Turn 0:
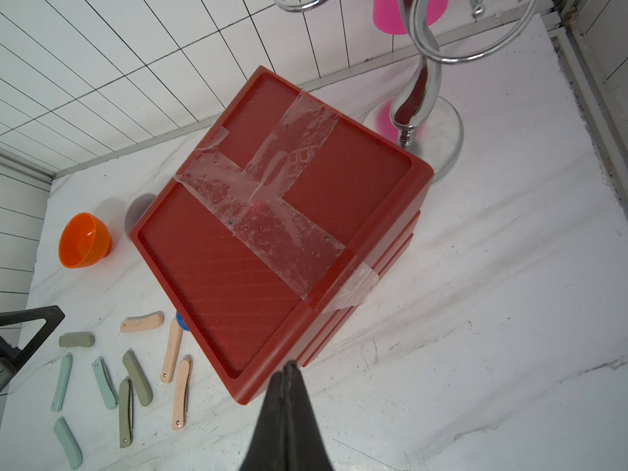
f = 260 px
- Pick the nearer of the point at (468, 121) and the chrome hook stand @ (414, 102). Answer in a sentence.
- The chrome hook stand @ (414, 102) is closest.
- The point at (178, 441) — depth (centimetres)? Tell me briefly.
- About 40.3 centimeters.
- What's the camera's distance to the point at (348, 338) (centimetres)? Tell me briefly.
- Close to 37.8 centimeters.
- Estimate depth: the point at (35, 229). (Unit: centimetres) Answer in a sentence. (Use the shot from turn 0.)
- Its depth is about 66.6 centimeters.
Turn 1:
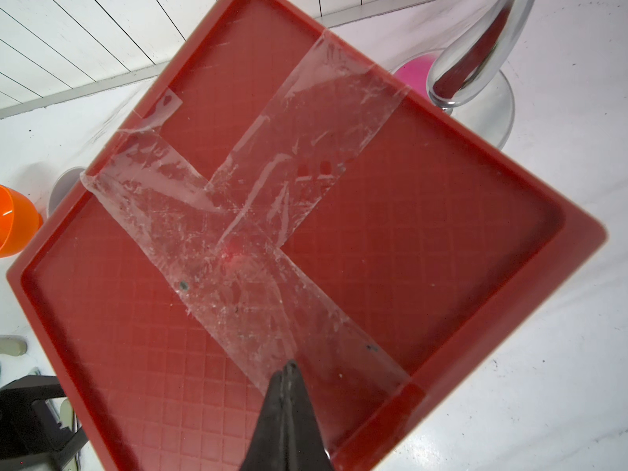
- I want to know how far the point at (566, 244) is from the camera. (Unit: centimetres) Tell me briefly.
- Close to 8.9 centimeters.
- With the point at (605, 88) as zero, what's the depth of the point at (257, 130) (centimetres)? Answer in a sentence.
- Depth difference is -18.8 centimeters.
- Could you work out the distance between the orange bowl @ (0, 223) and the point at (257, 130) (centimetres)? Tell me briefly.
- 57.9 centimeters or so.
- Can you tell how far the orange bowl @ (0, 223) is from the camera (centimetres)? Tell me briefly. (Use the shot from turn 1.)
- Roughly 40.6 centimeters from the viewpoint.
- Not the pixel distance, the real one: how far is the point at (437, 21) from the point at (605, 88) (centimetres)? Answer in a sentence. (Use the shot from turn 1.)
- It's about 19.5 centimeters.
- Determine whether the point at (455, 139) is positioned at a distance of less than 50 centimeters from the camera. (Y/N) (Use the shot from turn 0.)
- Y
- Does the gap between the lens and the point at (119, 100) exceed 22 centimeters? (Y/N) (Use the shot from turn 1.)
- Y
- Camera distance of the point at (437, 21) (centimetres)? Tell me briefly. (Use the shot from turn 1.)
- Looks like 35.7 centimeters.
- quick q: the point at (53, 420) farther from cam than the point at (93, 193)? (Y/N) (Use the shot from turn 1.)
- Y
